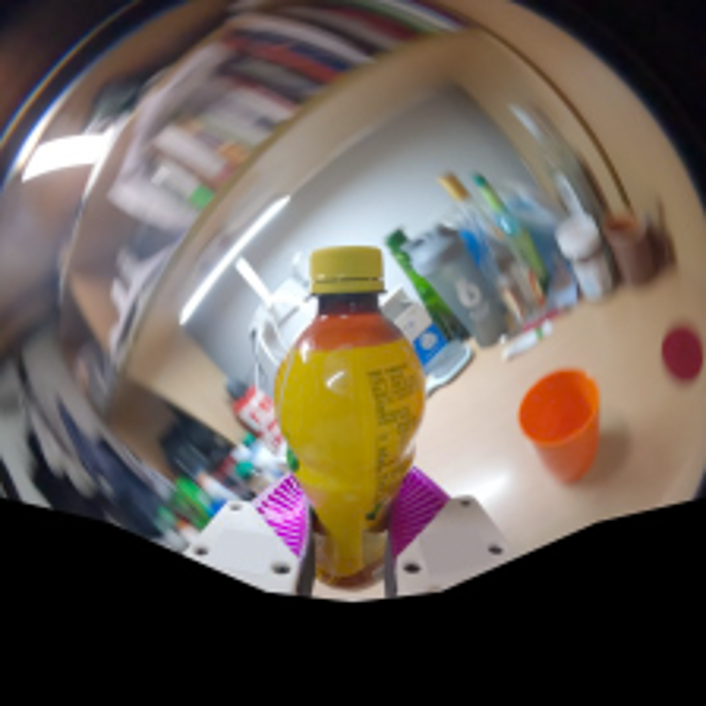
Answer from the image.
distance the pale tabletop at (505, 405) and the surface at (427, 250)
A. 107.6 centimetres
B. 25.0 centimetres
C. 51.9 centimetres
B
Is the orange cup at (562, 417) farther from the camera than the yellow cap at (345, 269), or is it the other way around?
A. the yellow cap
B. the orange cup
B
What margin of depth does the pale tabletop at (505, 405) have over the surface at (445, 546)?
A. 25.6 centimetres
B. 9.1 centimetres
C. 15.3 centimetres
A
